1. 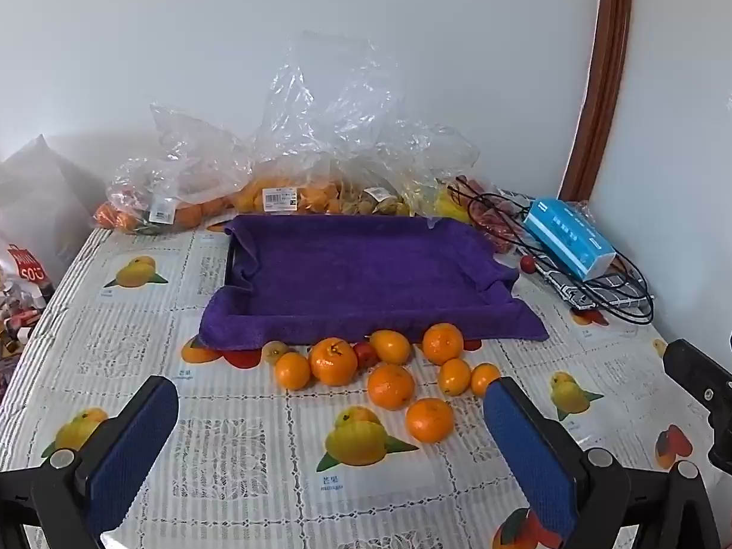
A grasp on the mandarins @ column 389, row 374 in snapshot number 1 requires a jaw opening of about 4.4 centimeters.
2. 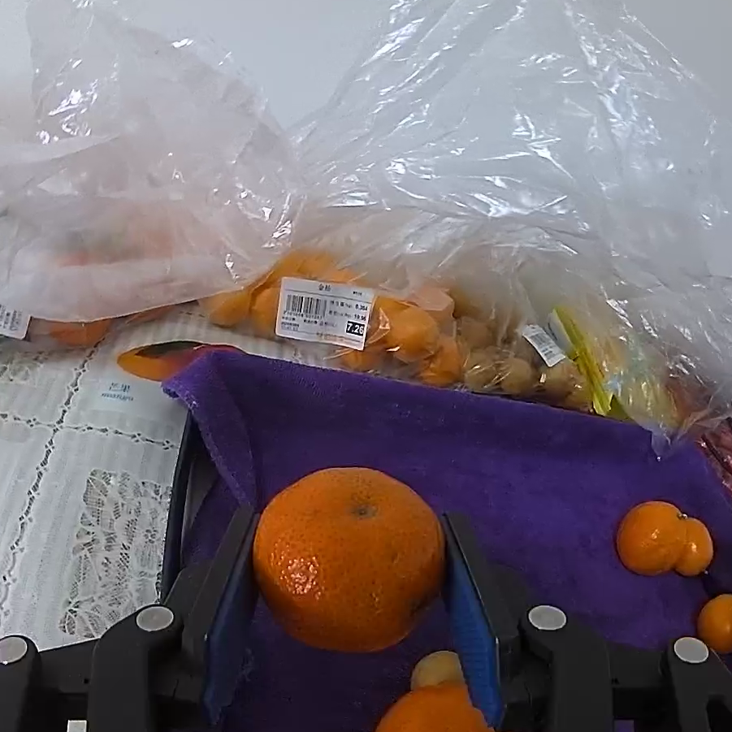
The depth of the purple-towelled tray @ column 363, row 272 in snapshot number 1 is 47.0 centimeters.
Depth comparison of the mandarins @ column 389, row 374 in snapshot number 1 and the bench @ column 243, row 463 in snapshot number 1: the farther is the mandarins.
